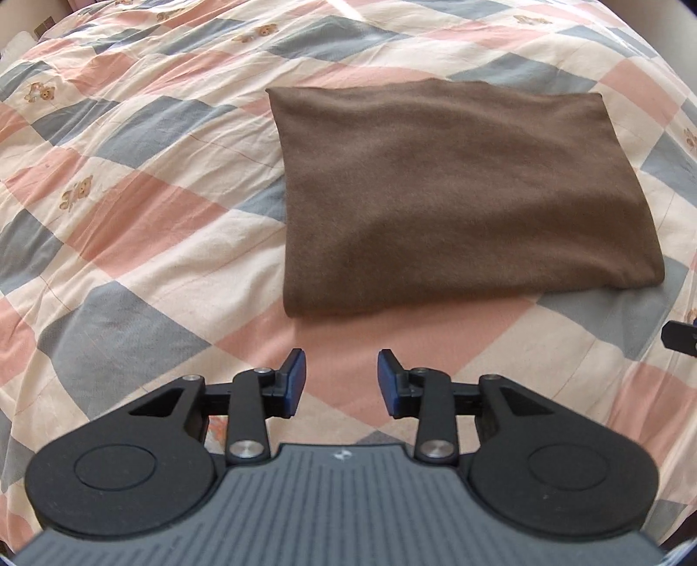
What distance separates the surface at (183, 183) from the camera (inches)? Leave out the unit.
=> 11.8
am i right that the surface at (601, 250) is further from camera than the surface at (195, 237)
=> No.
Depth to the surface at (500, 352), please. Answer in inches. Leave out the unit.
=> 7.7
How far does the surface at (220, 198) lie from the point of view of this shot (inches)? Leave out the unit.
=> 11.8
